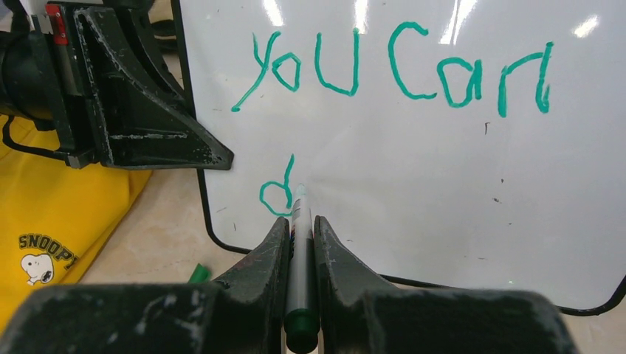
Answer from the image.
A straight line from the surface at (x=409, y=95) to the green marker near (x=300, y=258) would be 12.3 cm long.
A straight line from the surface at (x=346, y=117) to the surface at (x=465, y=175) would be 8.3 cm long.
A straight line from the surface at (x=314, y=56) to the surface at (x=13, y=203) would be 29.6 cm long.
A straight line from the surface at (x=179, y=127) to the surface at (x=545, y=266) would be 26.8 cm long.
